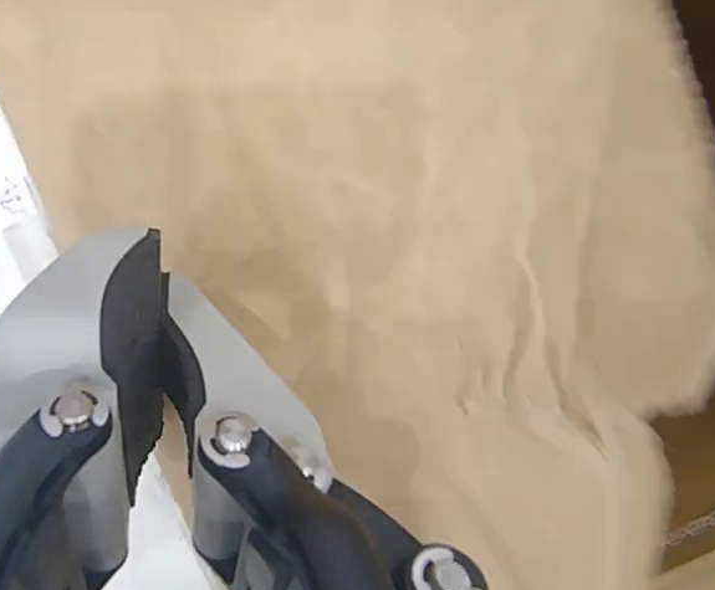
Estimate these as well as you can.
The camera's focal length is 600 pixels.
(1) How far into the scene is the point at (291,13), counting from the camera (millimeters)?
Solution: 132
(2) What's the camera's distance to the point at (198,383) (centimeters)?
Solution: 10
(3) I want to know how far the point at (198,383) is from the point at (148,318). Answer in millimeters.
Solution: 17
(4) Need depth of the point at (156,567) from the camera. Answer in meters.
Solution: 0.31
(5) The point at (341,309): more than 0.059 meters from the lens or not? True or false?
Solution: True
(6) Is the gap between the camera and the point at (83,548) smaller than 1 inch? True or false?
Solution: False
